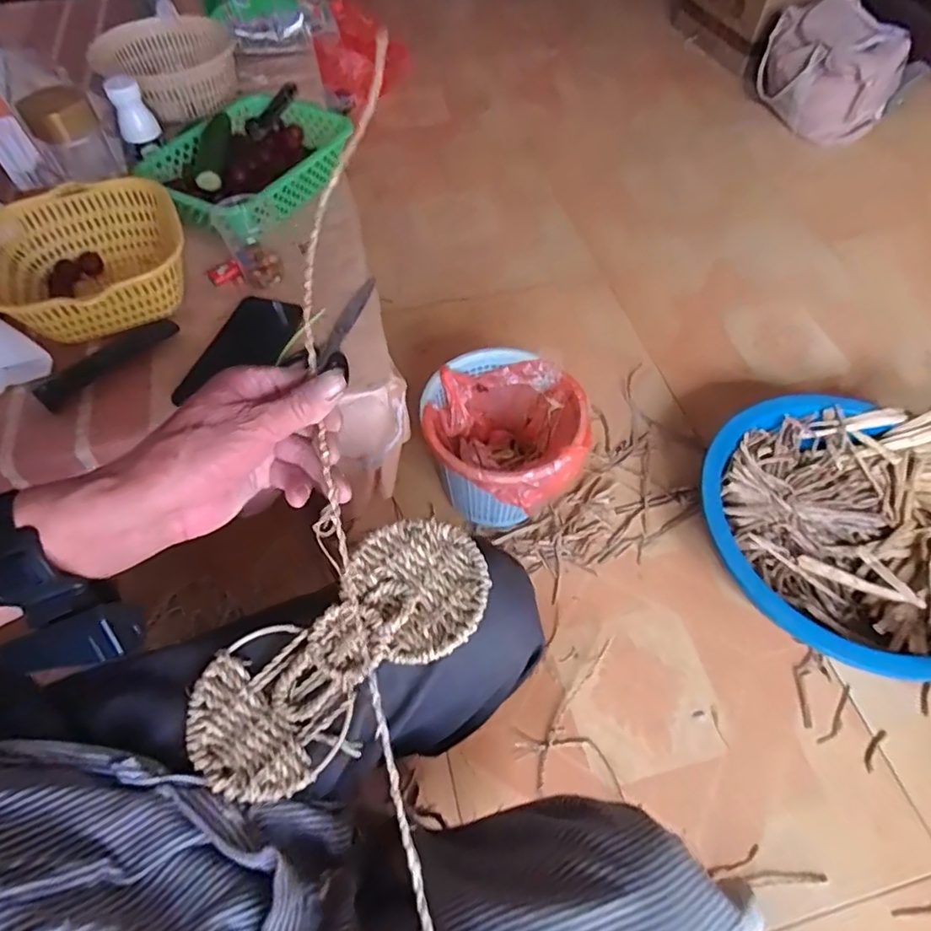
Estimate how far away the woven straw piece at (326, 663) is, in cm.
38.6
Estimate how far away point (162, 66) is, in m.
0.833
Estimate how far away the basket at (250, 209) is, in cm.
73.7
